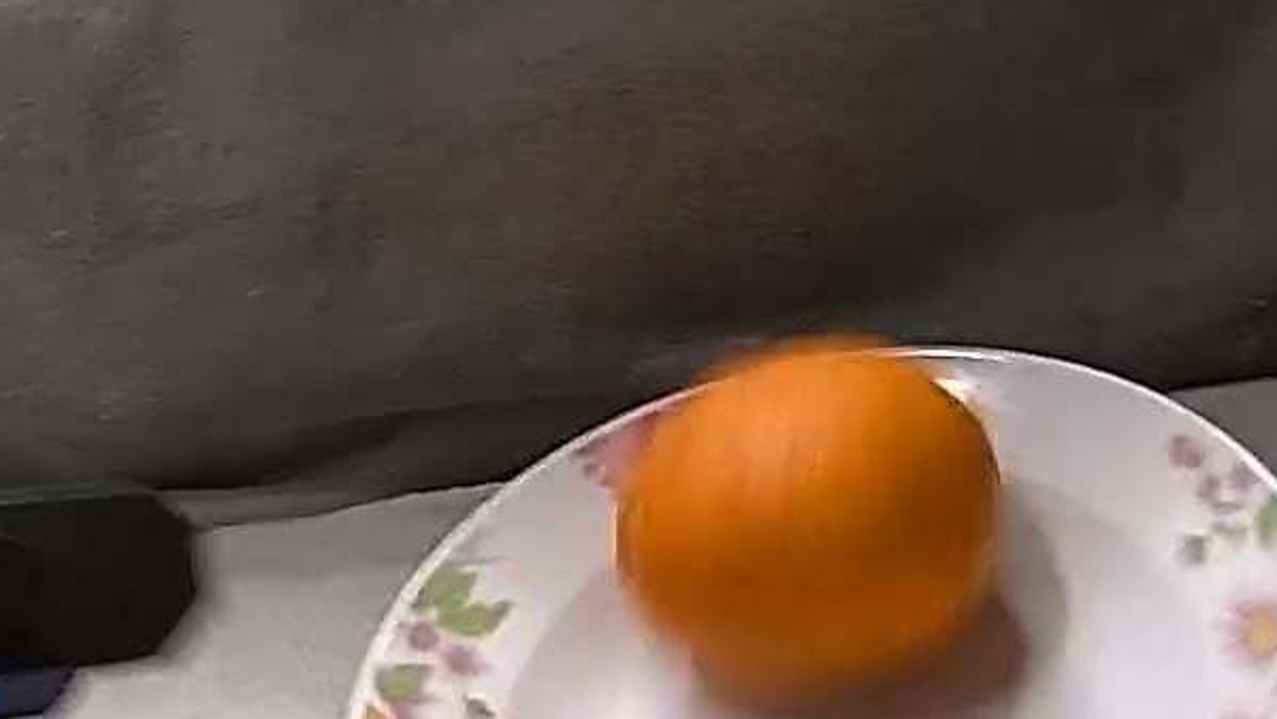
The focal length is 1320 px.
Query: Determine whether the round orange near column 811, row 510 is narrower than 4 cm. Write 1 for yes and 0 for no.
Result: 0
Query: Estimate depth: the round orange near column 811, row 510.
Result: 21.0 cm
